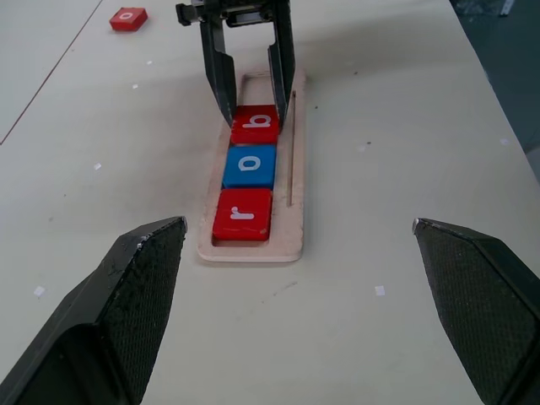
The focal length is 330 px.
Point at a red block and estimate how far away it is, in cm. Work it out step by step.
Pixel: (245, 208)
Endpoints: (217, 214), (270, 215)
Size in the image = √((270 − 217)² + (215 − 214)²) = 53 px
True size ≈ 2.9 cm
Distance from the camera = focal length × true size / size in the image = 330 × 2.9 / 53 = 18.1 cm
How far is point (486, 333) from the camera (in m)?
0.070
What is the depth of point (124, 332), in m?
0.064
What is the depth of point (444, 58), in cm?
25.1
